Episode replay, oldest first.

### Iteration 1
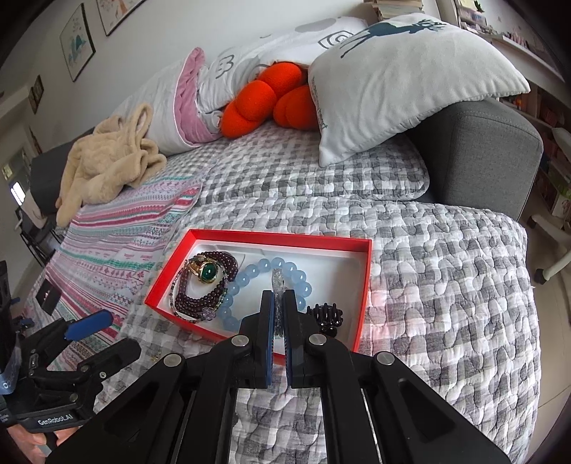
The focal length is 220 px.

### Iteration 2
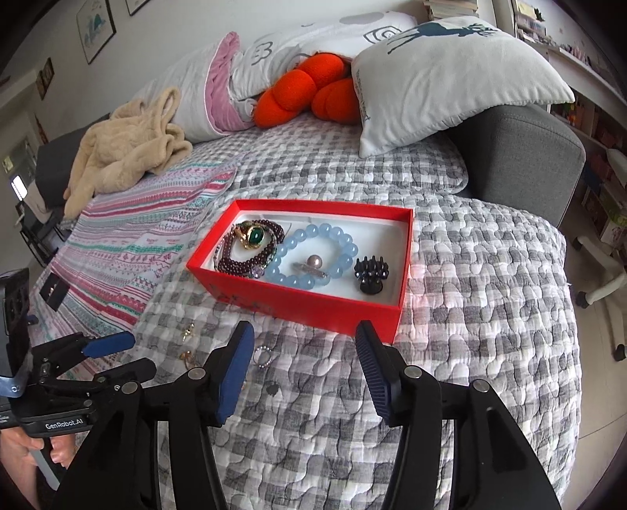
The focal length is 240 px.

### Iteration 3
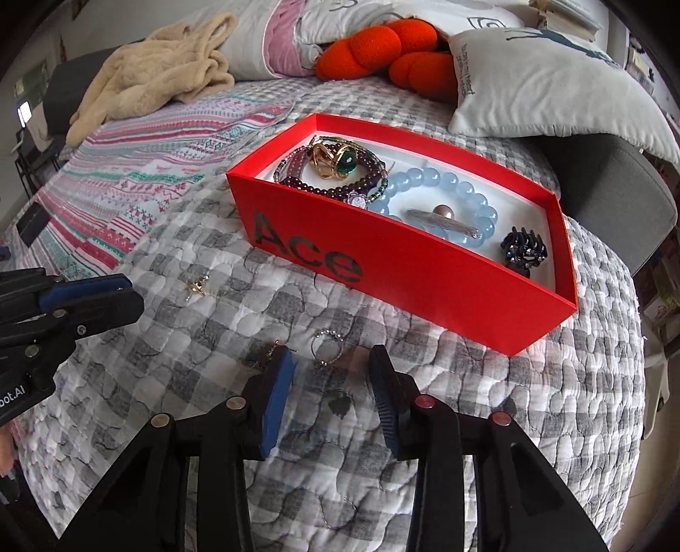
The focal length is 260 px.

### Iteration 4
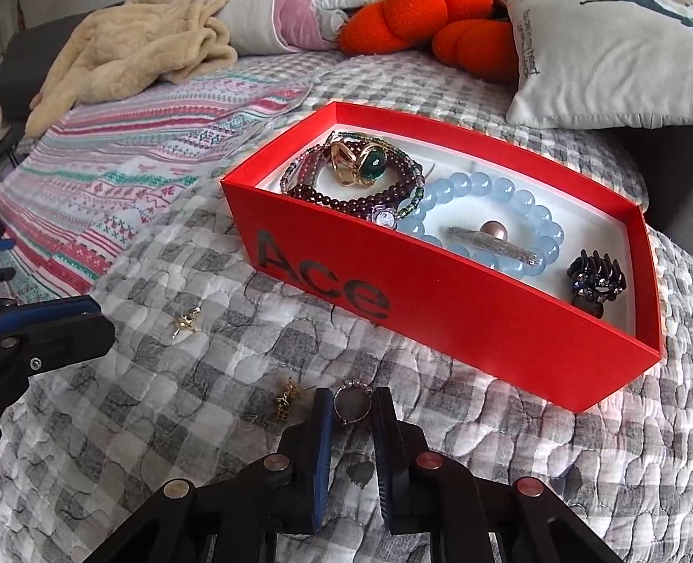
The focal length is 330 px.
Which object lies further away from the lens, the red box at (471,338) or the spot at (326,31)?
the spot at (326,31)

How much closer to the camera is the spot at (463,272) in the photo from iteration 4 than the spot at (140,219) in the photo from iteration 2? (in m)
0.445 meters

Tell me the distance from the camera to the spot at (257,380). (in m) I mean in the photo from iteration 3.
0.090 meters

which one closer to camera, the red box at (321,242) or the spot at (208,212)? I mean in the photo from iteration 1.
the red box at (321,242)

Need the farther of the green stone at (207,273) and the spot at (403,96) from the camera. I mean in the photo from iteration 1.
the spot at (403,96)

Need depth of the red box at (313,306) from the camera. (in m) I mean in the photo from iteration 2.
0.164 meters

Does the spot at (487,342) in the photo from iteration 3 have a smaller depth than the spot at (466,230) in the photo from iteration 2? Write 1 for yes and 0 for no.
1

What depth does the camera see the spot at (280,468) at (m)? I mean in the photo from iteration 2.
0.123 meters

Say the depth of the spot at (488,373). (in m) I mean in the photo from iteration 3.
0.115 meters

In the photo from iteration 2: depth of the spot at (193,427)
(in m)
0.050 meters

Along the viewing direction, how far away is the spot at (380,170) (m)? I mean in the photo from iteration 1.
0.318 meters

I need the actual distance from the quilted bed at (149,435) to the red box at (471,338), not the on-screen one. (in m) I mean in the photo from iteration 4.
0.140 meters

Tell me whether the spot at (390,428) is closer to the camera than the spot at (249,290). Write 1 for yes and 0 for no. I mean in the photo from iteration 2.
1

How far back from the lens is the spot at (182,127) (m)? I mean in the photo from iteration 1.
0.669 meters

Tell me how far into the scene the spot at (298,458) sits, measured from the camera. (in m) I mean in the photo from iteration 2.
0.127 meters

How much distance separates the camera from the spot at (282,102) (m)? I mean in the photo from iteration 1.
0.526 meters

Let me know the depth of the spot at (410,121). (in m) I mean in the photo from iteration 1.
0.240 meters

